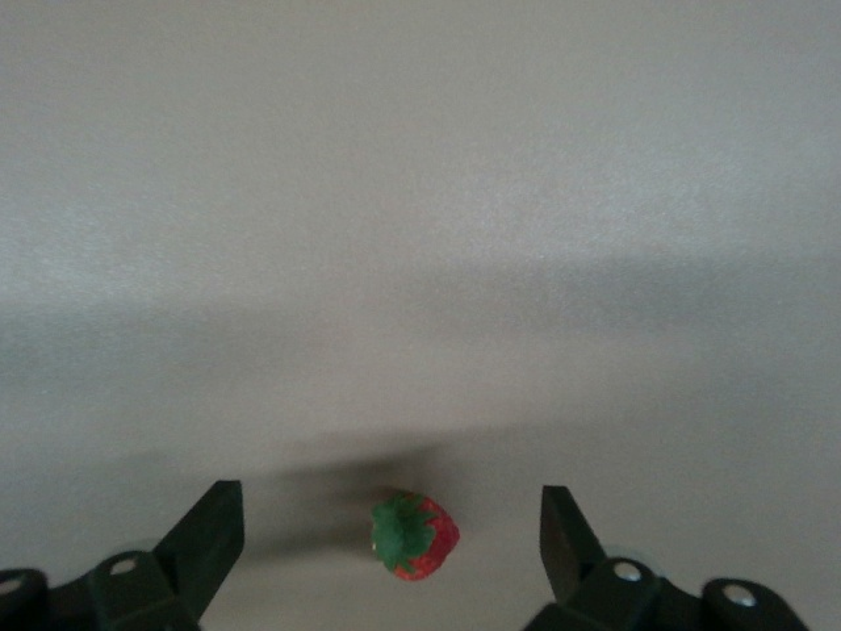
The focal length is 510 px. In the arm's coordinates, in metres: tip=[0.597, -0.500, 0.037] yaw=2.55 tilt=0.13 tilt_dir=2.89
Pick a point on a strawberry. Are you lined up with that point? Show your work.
Strawberry: at (415, 533)
Going straight down, the gripper lands at: (386, 472)
Error right in the picture: about 0.009 m
Error up in the picture: about -0.015 m
Picture right, in the arm's axes = (cos(yaw), sin(yaw)) = (cos(2.55), sin(2.55)) = (-0.830, 0.558)
Picture up, in the arm's axes = (-sin(yaw), cos(yaw)) = (-0.558, -0.830)
Move = error right * picture right + error up * picture up = 0.009 * (-0.830, 0.558) + (-0.015) * (-0.558, -0.830) = (0.001, 0.017) m
Target = tip + move = (0.597, -0.500) + (0.001, 0.017) = (0.598, -0.483) m
Distance to move = sqrt(0.001^2 + 0.017^2) = 0.017 m
Lined up (within 0.02 m)? 0.017 < 0.02, so yes
